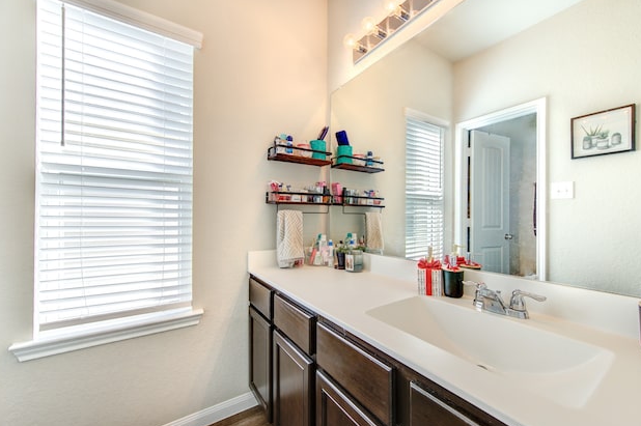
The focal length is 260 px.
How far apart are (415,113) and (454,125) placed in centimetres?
23

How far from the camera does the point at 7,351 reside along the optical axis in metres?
1.02

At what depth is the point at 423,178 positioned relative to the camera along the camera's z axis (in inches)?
48.6

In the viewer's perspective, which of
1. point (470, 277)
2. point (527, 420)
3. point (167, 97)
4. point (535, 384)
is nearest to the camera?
point (527, 420)

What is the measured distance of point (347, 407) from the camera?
755 millimetres

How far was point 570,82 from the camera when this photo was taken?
771 millimetres

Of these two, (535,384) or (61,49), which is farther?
(61,49)

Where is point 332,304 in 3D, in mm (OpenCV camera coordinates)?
(44, 329, 925)

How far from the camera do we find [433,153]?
46.3 inches

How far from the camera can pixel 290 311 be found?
3.47ft

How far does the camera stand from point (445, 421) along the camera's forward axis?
51 centimetres

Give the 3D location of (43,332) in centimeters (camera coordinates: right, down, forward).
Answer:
(-115, 49, 107)

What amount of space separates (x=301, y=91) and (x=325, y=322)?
1.50 m

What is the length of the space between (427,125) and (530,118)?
15.7 inches

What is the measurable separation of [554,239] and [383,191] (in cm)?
78

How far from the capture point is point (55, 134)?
43.0 inches

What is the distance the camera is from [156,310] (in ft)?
4.23

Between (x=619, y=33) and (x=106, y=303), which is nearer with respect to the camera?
(x=619, y=33)

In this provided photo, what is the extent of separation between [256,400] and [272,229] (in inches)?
40.1

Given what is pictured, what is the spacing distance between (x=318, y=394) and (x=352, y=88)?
1.65m

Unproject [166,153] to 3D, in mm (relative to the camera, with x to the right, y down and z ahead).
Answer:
(-792, -305, 1319)

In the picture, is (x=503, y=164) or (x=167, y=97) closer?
(x=503, y=164)

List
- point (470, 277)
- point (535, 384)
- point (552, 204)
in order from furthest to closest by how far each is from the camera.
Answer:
point (470, 277) → point (552, 204) → point (535, 384)
